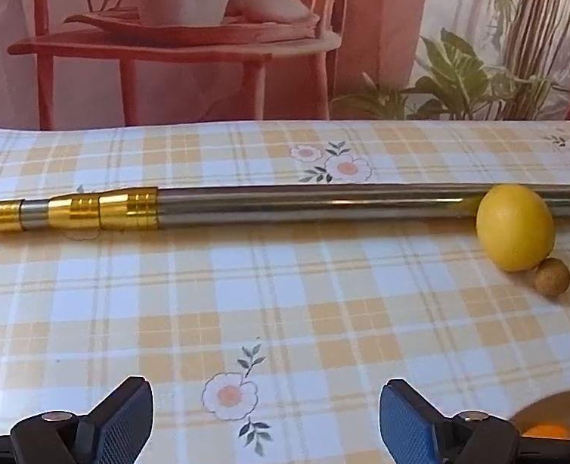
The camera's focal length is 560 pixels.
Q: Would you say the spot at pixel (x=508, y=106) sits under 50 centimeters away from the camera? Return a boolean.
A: False
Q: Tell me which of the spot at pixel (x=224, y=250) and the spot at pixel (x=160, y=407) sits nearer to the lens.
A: The spot at pixel (x=160, y=407).
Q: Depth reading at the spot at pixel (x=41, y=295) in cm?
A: 34.5 centimeters.
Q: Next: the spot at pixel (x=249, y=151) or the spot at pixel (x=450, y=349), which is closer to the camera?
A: The spot at pixel (x=450, y=349).
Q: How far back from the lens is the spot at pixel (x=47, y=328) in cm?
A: 32.5 centimeters.
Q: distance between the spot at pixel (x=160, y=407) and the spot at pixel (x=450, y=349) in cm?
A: 17.8 centimeters.
